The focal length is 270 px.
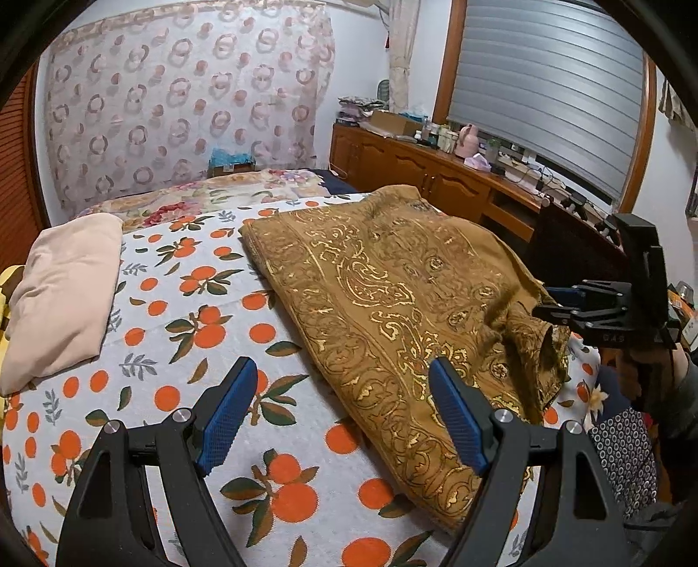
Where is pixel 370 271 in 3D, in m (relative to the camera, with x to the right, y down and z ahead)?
(0.025, -0.021, 0.242)

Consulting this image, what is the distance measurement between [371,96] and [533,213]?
5.839ft

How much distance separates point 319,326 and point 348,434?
0.253 ft

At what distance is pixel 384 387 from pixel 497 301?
13.8 centimetres

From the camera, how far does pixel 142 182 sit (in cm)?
142.6

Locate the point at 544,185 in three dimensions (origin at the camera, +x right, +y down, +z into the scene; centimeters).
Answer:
(113.7, -61.3, 111.9)

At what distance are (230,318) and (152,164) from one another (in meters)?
1.972

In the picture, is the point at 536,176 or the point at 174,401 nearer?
the point at 174,401

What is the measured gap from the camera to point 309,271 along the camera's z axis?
8.90 inches

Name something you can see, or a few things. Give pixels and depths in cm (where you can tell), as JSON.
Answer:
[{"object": "wooden cabinet", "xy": [428, 170], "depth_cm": 140.0}, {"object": "floral blanket", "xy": [227, 192], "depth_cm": 104.4}, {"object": "folded pale pink cloth", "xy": [66, 297]}]

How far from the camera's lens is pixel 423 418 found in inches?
5.66

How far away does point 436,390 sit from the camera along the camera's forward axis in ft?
0.334

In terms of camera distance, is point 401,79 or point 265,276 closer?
point 265,276

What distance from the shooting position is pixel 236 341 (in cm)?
19.7

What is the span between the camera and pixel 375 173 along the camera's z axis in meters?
1.786

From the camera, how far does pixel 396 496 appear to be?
0.127 metres

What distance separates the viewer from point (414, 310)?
210 mm

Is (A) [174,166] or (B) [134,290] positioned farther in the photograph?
(A) [174,166]
